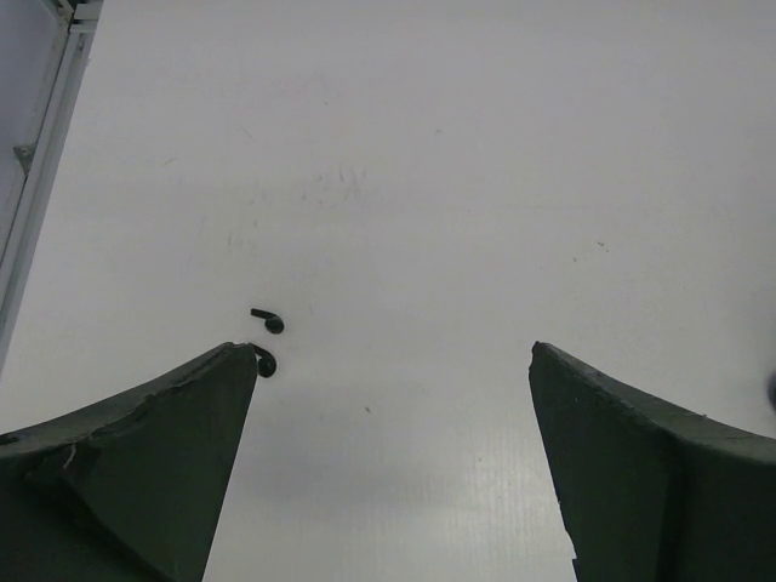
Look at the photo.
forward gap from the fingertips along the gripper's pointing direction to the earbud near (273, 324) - 13.8 cm
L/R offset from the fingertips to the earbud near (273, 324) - left 9.2 cm
